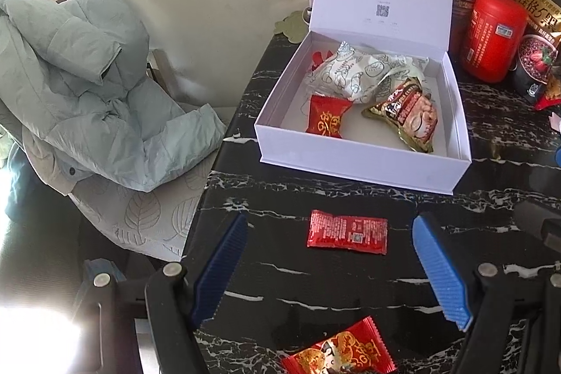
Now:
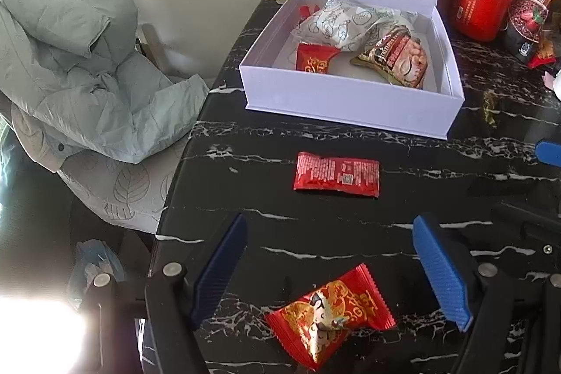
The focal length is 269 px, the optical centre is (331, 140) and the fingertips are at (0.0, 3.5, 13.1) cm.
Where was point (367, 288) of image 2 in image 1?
[372, 338]
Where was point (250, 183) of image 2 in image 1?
[266, 237]
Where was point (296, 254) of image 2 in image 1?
[309, 306]
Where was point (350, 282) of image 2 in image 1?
[357, 332]
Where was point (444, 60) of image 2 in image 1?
[454, 114]
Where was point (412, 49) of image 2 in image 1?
[423, 106]
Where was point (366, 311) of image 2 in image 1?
[370, 358]
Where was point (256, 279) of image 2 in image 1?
[272, 327]
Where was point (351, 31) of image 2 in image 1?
[364, 84]
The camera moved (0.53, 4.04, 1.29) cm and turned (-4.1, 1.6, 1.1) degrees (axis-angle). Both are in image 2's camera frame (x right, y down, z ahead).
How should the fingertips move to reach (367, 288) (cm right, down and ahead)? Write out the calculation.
Same point in image 1: (372, 338)
Lens distortion: too large to triangulate
Depth by eye ≈ 17.3 cm
Right of the camera ≈ 2.6 cm
Down from the camera ≈ 10.7 cm
Offset = (right, down, depth) - fingertips = (2.6, 10.7, 17.3) - (0.0, 3.5, 13.1) = (2.6, 7.2, 4.2) cm
If I closed now, would that point be between the fingertips? no
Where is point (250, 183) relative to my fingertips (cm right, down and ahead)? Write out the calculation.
Same point in image 1: (266, 237)
Lens distortion: too large to triangulate
Depth by eye ≈ 23.8 cm
Right of the camera ≈ -7.4 cm
Down from the camera ≈ 4.0 cm
Offset = (right, down, depth) - fingertips = (-7.4, 4.0, 23.8) - (0.0, 3.5, 13.1) = (-7.4, 0.5, 10.7) cm
If I closed now, would that point be between the fingertips? no
